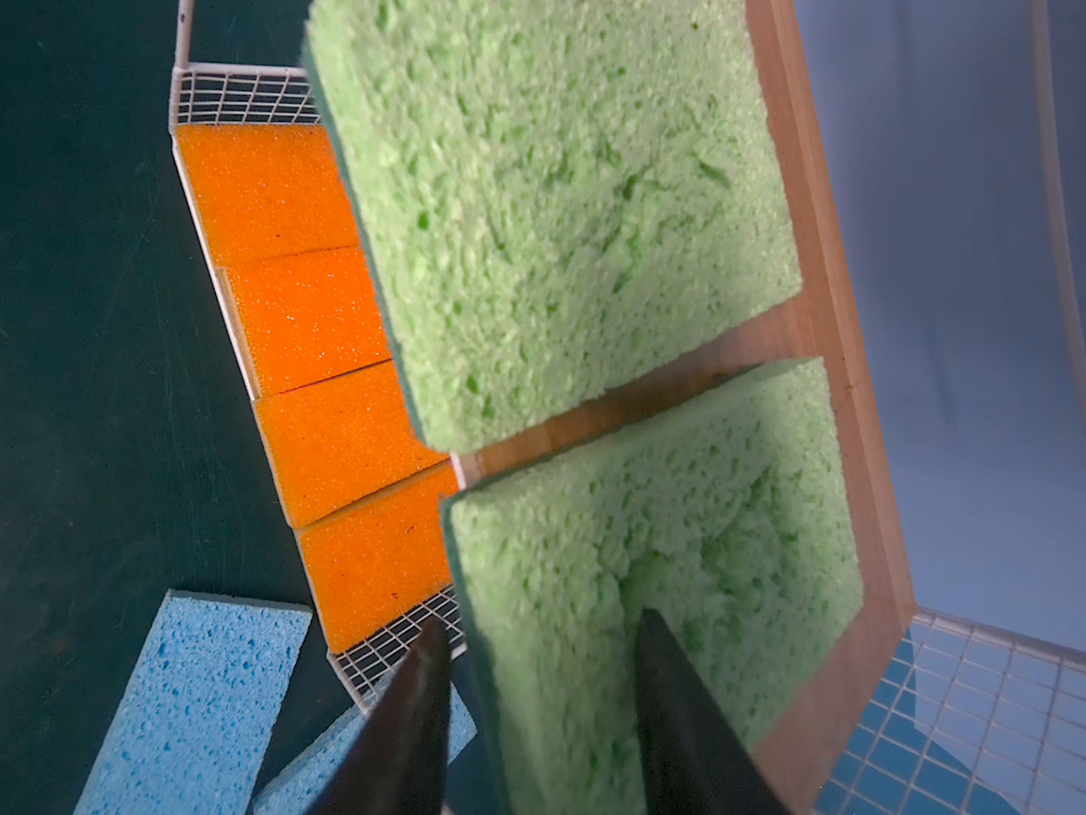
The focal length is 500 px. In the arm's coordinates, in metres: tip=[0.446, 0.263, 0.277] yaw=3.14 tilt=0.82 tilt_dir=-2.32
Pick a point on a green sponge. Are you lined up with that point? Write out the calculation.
Green sponge: pixel (537, 83)
Going straight down, the gripper lands at: (526, 643)
Gap right in the picture ~ -0.004 m
Gap up in the picture ~ 0.097 m
Picture right, in the arm's axes = (cos(yaw), sin(yaw)) = (cos(3.14), sin(3.14)) = (-1.000, 0.002)
Picture up, in the arm's axes = (-sin(yaw), cos(yaw)) = (-0.002, -1.000)
Move = gap right * picture right + gap up * picture up = -0.004 * (-1.000, 0.002) + 0.097 * (-0.002, -1.000) = (0.004, -0.097) m
New position = tip + move = (0.446, 0.263) + (0.004, -0.097) = (0.450, 0.166) m
Distance to move = sqrt(0.004**2 + (-0.097)**2) = 0.097 m
Lined up (within 0.02 m)? 0.097 >= 0.02, so no
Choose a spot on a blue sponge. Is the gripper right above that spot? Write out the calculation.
Blue sponge: pixel (183, 747)
Going straight down, the gripper lands at: (526, 643)
Gap right in the picture ~ -0.036 m
Gap up in the picture ~ -0.122 m
Picture right, in the arm's axes = (cos(yaw), sin(yaw)) = (cos(3.14), sin(3.14)) = (-1.000, 0.002)
Picture up, in the arm's axes = (-sin(yaw), cos(yaw)) = (-0.002, -1.000)
Move = gap right * picture right + gap up * picture up = -0.036 * (-1.000, 0.002) + (-0.122) * (-0.002, -1.000) = (0.036, 0.122) m
New position = tip + move = (0.446, 0.263) + (0.036, 0.122) = (0.482, 0.385) m
Distance to move = sqrt(0.036**2 + 0.122**2) = 0.127 m
Lined up (within 0.02 m)? 0.127 >= 0.02, so no
